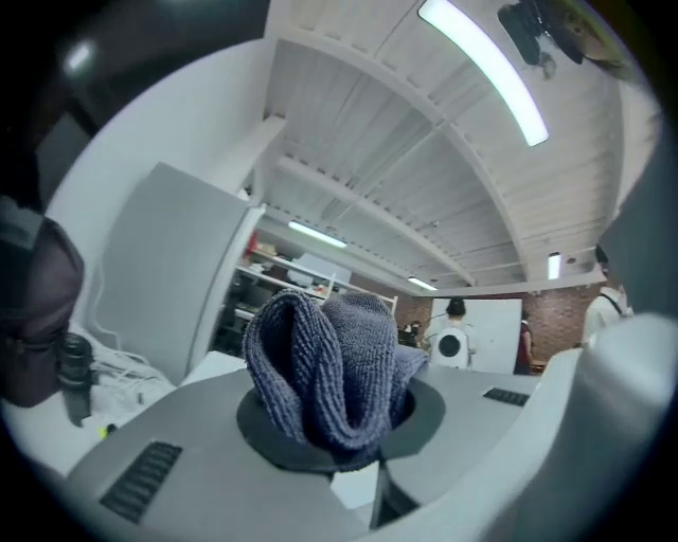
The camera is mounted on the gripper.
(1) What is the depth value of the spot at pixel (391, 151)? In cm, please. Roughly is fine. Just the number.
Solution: 152
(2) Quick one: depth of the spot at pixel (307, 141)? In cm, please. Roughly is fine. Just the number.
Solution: 163
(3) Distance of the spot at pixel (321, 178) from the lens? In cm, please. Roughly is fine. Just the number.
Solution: 210
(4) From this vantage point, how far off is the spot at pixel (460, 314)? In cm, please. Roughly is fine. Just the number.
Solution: 130
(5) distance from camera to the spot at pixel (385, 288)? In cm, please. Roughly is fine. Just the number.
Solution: 523
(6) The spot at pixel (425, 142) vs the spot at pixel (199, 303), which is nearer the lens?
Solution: spot at pixel (199, 303)
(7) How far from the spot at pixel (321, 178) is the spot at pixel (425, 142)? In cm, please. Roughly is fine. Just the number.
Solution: 140
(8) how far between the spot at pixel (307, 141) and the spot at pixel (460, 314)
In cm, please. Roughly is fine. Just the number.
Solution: 256
